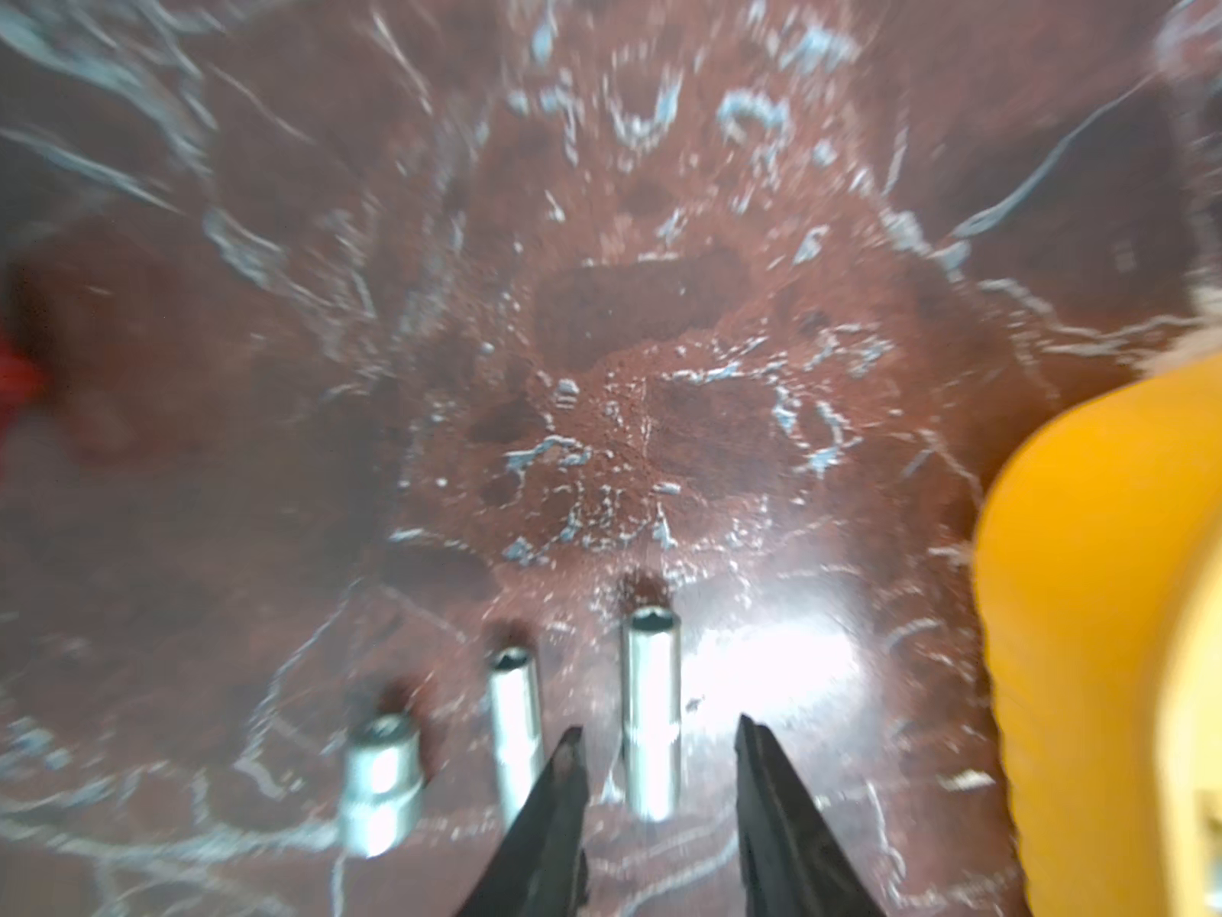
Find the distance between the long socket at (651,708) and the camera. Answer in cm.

about 12.8 centimetres

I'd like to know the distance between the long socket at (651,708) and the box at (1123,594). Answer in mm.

about 98 millimetres

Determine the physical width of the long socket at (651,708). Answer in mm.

about 15 millimetres

